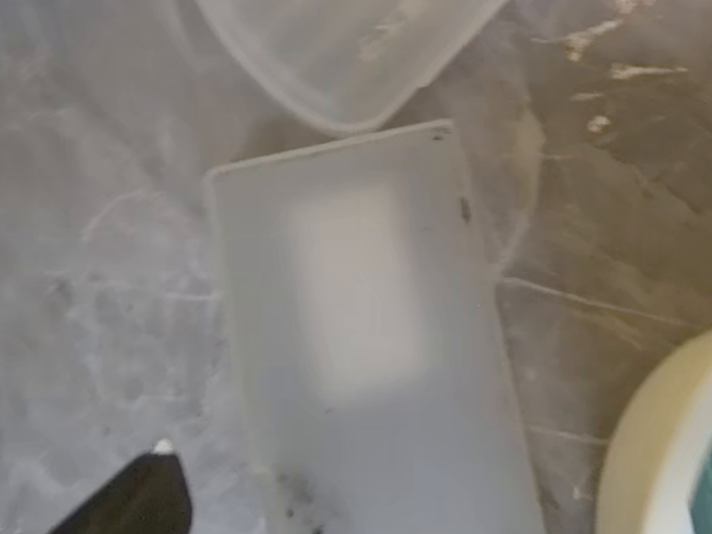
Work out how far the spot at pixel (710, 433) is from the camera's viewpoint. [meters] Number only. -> 0.133
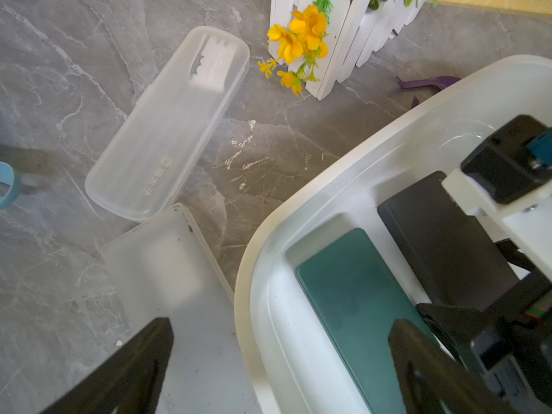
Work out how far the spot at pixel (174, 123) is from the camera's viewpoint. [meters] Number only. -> 0.236
